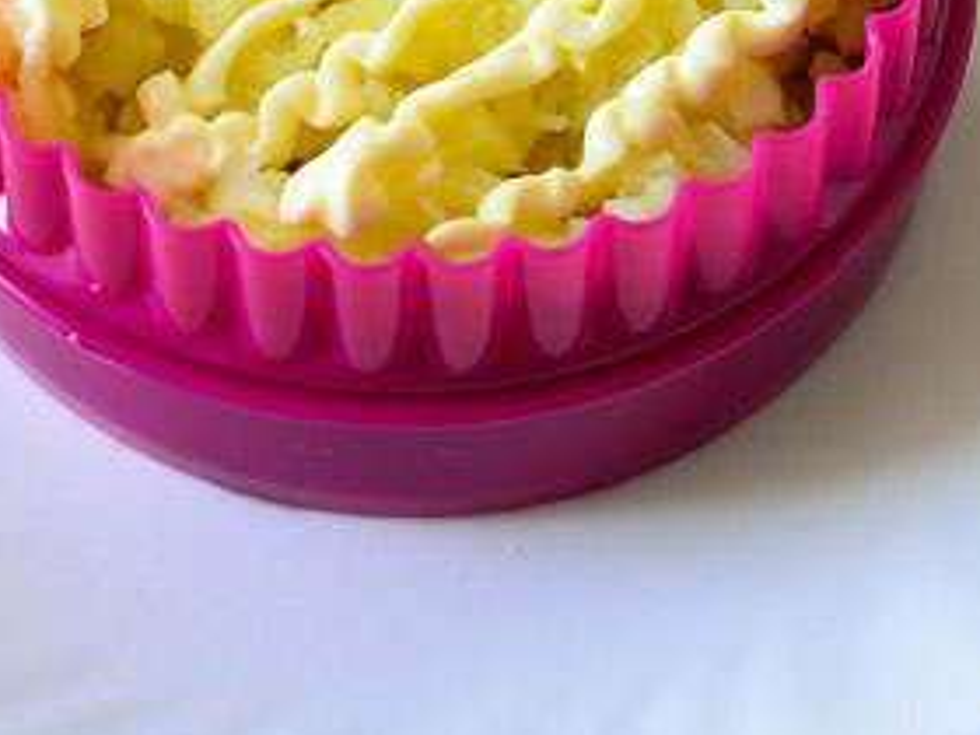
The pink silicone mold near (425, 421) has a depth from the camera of 38.8 cm.
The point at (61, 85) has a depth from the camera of 39.2 cm.
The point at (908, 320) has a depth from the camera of 41.5 cm.
